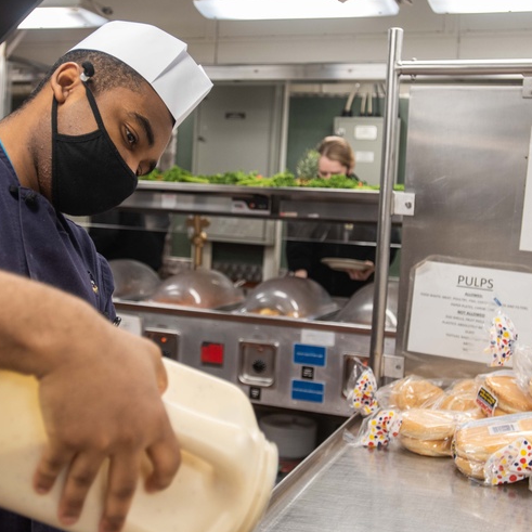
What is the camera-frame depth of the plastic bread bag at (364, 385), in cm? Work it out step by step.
Edges: (358, 360), (362, 416)
Real size parallel to the image plane: about 14.9 cm
Apparent size = sqrt((362 - 358)^2 + (416 - 360)^2) = 56 px
Focal length: about 770 px
Distance from the camera = focal length * real size / apparent size = 770 * 14.9 / 56 = 204.9 cm
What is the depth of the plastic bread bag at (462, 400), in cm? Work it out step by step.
Edges: (432, 407), (480, 407)
Real size parallel to the image plane: about 12.1 cm
Apparent size = 480 - 432 = 48 px
Distance from the camera = focal length * real size / apparent size = 770 * 12.1 / 48 = 194.1 cm
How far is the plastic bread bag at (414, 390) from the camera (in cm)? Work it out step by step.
Edges: (378, 398), (443, 389)
Real size parallel to the image plane: about 17.0 cm
Apparent size = sqrt((443 - 378)^2 + (398 - 389)^2) = 66 px
Distance from the camera = focal length * real size / apparent size = 770 * 17.0 / 66 = 198.3 cm
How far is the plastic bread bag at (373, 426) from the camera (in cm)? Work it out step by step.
Edges: (352, 443), (400, 412)
Real size parallel to the image plane: about 13.9 cm
Apparent size = sqrt((400 - 352)^2 + (443 - 412)^2) = 57 px
Distance from the camera = focal length * real size / apparent size = 770 * 13.9 / 57 = 187.8 cm
